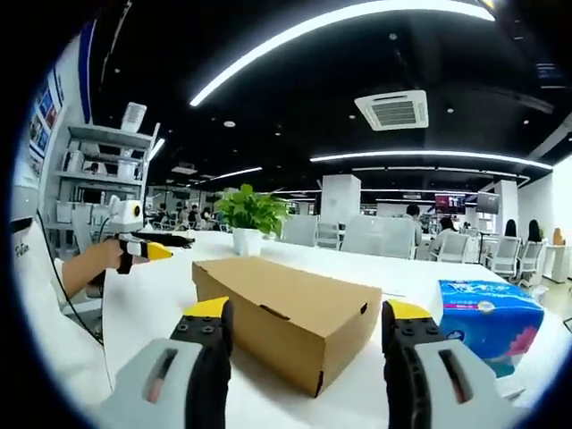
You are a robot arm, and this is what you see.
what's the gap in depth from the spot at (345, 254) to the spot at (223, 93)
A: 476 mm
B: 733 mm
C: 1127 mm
C
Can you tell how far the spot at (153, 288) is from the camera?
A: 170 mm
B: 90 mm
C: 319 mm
C
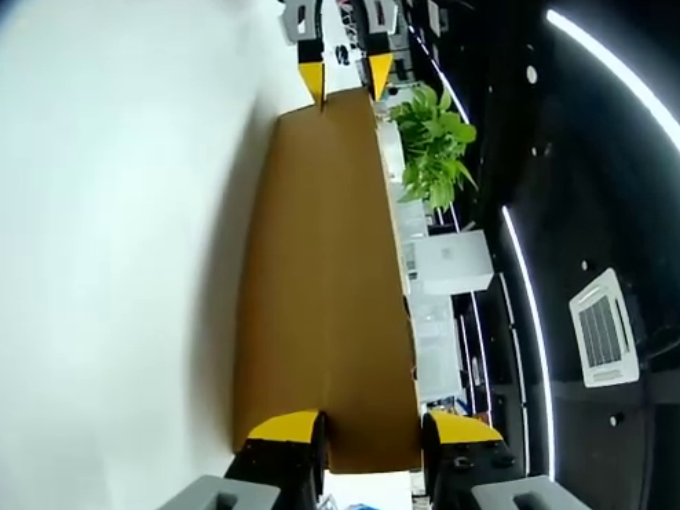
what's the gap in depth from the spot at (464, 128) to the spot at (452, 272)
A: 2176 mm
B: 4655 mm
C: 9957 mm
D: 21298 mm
B
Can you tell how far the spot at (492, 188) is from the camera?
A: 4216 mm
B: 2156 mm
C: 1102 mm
A
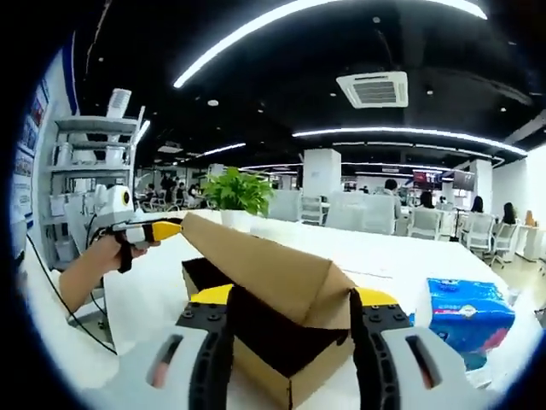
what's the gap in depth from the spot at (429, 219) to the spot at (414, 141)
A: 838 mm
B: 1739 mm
B
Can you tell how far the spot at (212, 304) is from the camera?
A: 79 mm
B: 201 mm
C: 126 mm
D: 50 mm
A
